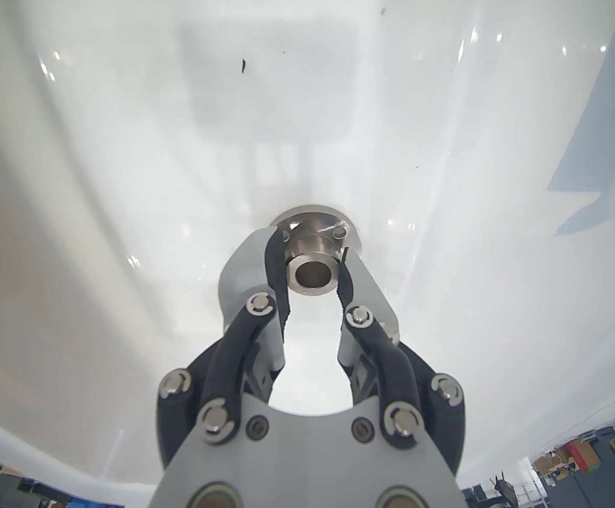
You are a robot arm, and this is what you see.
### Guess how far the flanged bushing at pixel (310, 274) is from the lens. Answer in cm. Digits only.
12.9

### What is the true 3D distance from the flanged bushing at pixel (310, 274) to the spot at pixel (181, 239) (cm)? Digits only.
7.5

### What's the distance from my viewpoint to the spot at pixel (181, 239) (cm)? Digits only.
13.8

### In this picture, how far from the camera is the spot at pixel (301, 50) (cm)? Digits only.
9.2

